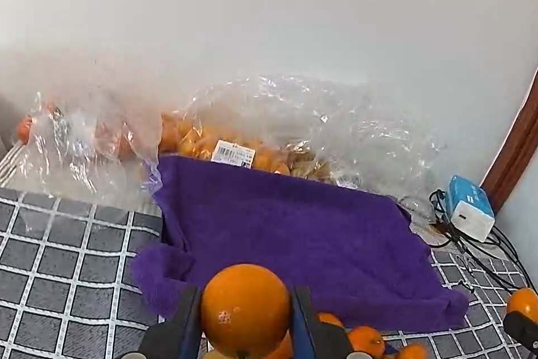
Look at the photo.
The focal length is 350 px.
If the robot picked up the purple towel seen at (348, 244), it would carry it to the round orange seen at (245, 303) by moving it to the left in the frame.
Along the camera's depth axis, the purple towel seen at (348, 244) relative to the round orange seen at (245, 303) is farther.
